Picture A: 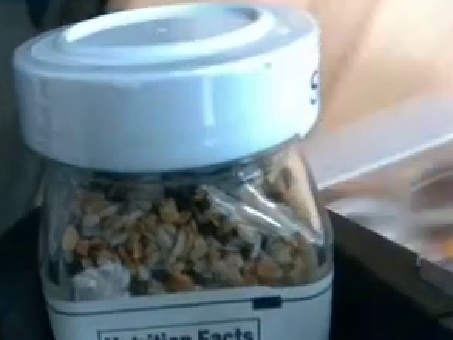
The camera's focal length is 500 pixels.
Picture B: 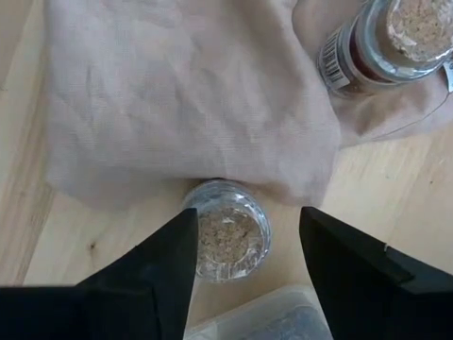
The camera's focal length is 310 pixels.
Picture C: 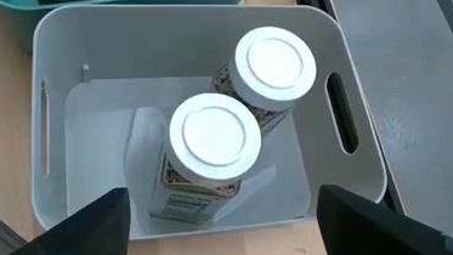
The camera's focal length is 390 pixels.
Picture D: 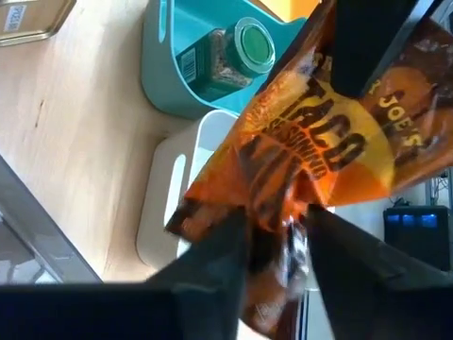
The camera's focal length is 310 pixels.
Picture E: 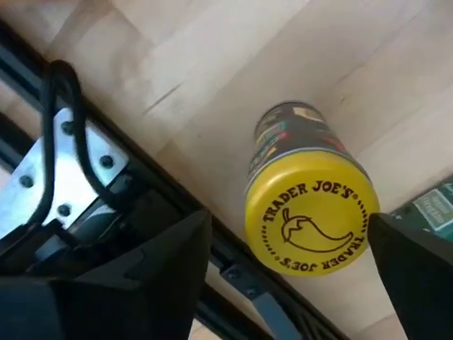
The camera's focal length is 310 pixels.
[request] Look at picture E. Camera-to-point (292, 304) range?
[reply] 0.222m
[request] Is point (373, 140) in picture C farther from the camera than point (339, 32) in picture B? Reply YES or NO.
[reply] YES
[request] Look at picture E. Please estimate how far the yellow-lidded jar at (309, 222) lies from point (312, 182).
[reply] 0.016m
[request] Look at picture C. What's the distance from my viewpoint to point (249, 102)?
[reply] 0.212m
